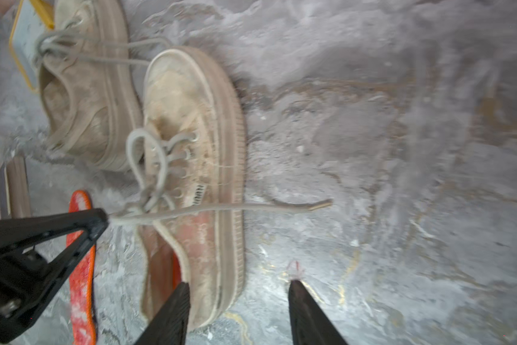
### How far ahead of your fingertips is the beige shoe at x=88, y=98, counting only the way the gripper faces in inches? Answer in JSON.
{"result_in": 6.6}

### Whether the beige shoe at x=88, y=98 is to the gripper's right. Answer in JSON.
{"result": false}

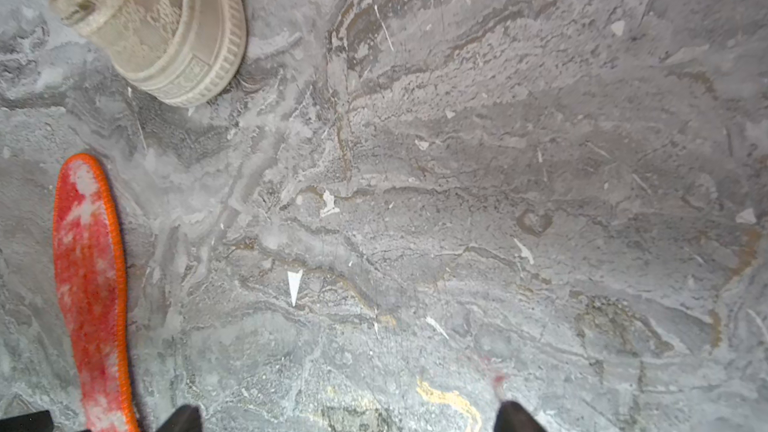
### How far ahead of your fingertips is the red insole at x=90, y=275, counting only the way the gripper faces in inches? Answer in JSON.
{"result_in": 6.8}

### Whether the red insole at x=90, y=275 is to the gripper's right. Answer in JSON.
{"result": false}

